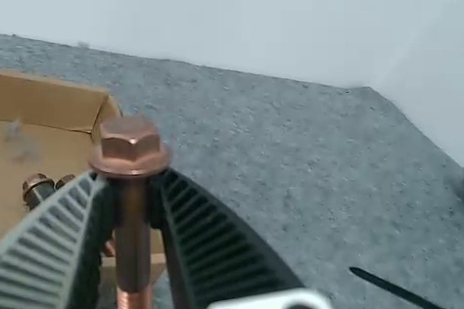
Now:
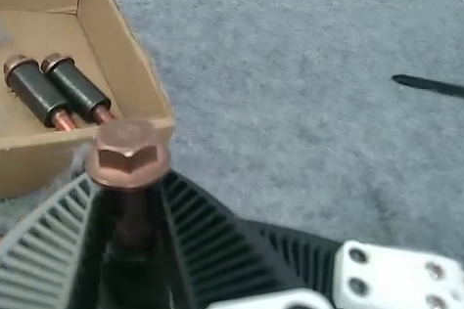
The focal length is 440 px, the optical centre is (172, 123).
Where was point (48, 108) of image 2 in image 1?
hidden
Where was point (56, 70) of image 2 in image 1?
hidden
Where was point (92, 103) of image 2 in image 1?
hidden
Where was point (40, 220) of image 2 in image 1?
on the gripper
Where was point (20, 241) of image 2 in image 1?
on the gripper
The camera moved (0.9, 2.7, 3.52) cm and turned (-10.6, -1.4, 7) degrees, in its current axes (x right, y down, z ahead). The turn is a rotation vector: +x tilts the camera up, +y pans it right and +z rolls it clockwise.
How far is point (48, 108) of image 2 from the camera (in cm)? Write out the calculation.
Same point in image 1: hidden, so can't triangulate
Estimated depth ≈ 22.8 cm
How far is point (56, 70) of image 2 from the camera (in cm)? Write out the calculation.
Same point in image 1: hidden, so can't triangulate
Estimated depth ≈ 24.7 cm
